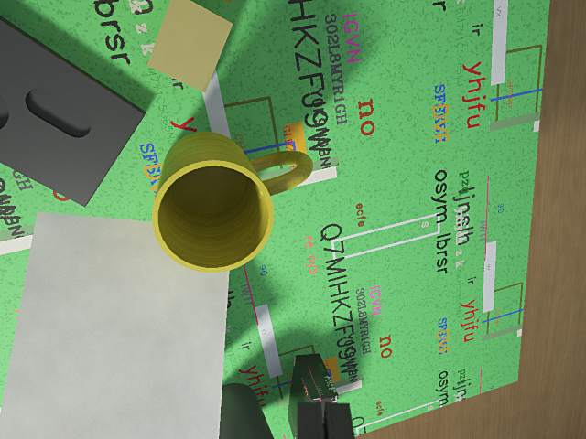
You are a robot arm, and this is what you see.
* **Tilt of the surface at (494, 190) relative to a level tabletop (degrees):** 0
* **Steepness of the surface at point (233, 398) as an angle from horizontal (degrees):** 82
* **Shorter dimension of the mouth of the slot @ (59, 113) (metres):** 0.018
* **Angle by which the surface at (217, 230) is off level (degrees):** 90
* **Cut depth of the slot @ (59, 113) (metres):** 0.005
